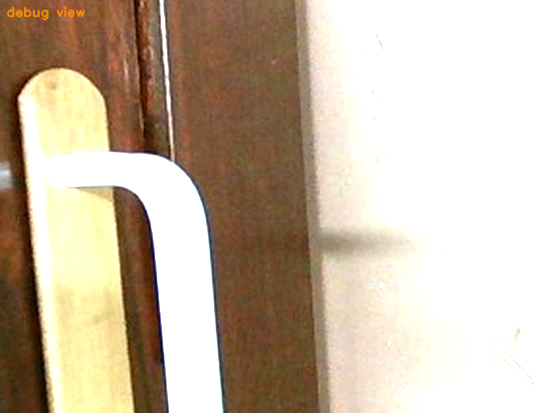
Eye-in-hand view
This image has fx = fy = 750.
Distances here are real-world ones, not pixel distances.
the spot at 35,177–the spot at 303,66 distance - 175 millimetres
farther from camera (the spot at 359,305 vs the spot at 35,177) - the spot at 359,305
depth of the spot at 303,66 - 325 millimetres
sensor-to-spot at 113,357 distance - 189 millimetres
